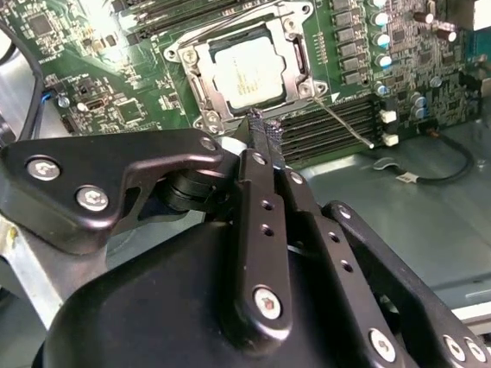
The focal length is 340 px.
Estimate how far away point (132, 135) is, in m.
0.097
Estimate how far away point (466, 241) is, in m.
0.183
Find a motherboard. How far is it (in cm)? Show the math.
Position in the image: (147, 41)
Endpoints: (38, 59), (467, 59)
Apparent size = 467 - 38 = 429 px
Physical size ~ 30.0 cm
Depth = focal length * physical size / apparent size = 340 * 30.0 / 429 = 23.8 cm
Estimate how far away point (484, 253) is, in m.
0.173
